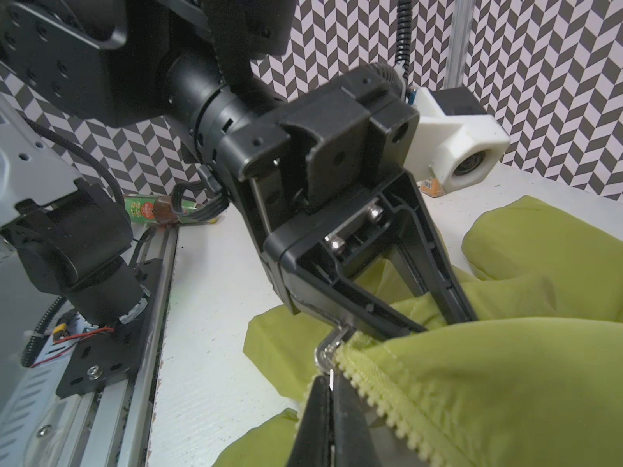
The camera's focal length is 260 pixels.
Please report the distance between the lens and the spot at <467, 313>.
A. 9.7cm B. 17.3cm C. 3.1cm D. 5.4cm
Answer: A.
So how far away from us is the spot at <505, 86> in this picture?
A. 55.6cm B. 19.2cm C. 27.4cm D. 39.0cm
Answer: A.
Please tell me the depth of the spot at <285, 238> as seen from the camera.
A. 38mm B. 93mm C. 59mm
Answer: B.
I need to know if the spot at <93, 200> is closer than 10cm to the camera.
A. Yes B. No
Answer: B.
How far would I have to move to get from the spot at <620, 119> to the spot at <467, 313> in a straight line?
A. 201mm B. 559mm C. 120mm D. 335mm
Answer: B.
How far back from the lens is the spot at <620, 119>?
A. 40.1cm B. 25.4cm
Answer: A.
